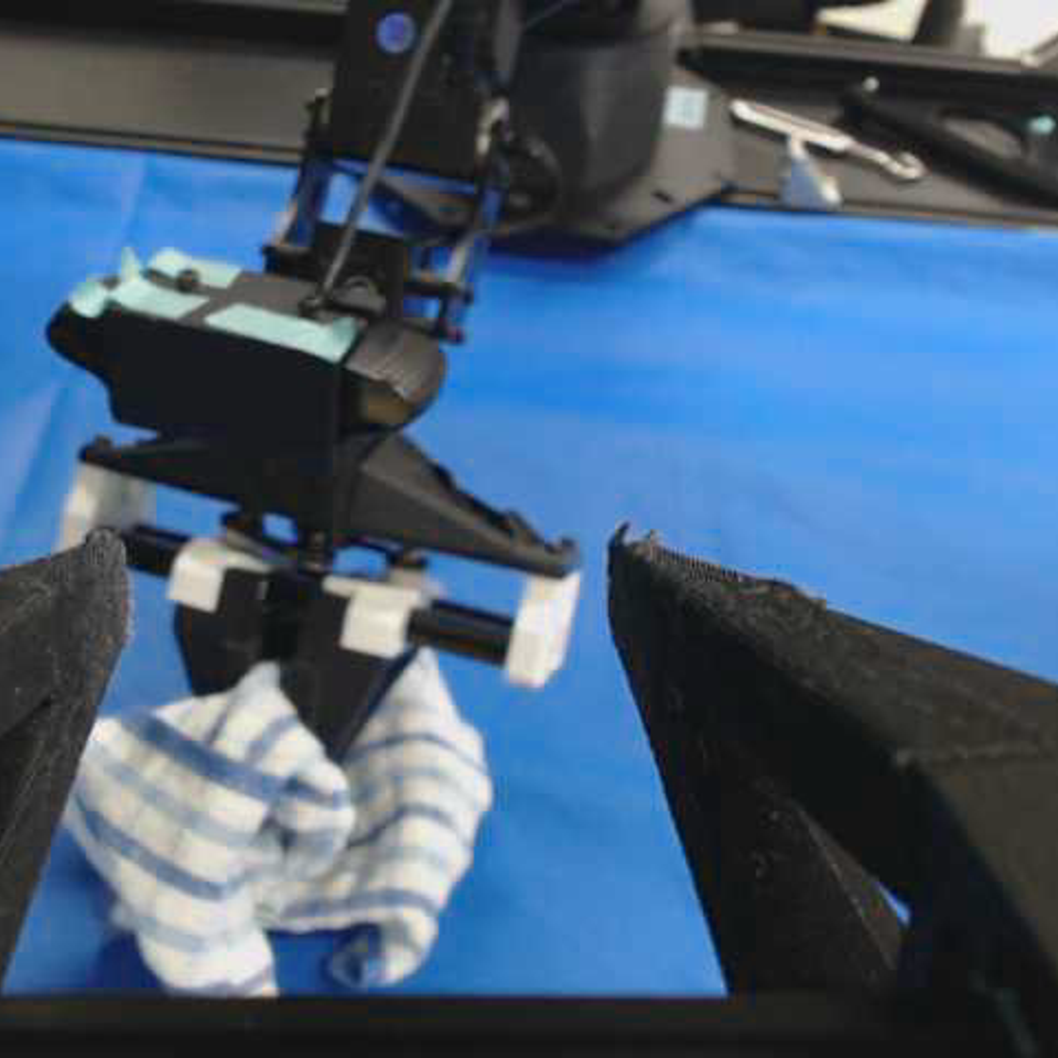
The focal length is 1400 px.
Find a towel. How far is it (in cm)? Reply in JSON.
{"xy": [223, 832], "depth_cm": 36.3}
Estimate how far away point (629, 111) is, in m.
0.687
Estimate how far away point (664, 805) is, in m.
0.457
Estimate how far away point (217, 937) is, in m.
0.374
